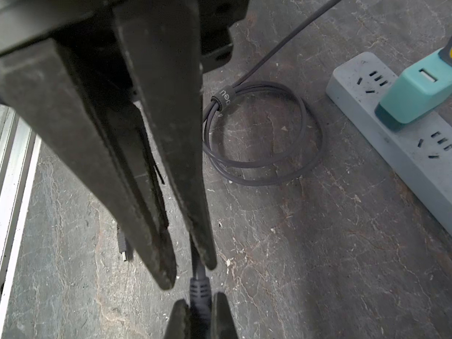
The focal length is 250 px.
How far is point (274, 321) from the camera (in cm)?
20.2
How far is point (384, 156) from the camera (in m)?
0.224
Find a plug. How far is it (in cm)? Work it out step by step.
Pixel: (429, 80)
Edge pixels: (404, 70), (438, 104)
Apparent size = sqrt((438 - 404)^2 + (104 - 70)^2) = 48 px
Real size: about 3.6 cm
Depth = focal length * real size / apparent size = 250 * 3.6 / 48 = 18.8 cm
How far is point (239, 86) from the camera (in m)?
0.278
